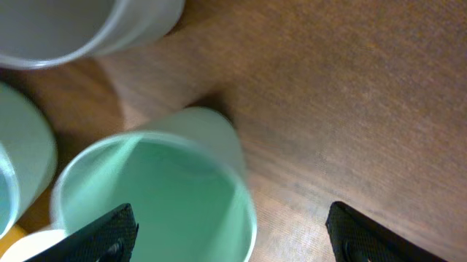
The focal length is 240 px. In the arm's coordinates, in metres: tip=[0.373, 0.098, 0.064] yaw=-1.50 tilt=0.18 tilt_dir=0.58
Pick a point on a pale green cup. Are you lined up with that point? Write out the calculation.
Pale green cup: at (21, 160)
Going straight down, the gripper lands at: (242, 148)
Offset right in the picture ~ -0.131 m
Offset up in the picture ~ 0.000 m
Picture right, in the arm's axes = (cos(yaw), sin(yaw)) = (cos(-1.50), sin(-1.50)) = (0.071, -0.997)
Picture up, in the arm's axes = (-sin(yaw), cos(yaw)) = (0.997, 0.071)
Move = offset right * picture right + offset up * picture up = -0.131 * (0.071, -0.997) + 0.000 * (0.997, 0.071) = (-0.009, 0.131) m
New position = tip + move = (0.373, 0.098) + (-0.009, 0.131) = (0.364, 0.229) m
Distance to move = sqrt((-0.009)**2 + 0.131**2) = 0.131 m
Lined up (within 0.02 m)? 0.131 >= 0.02, so no
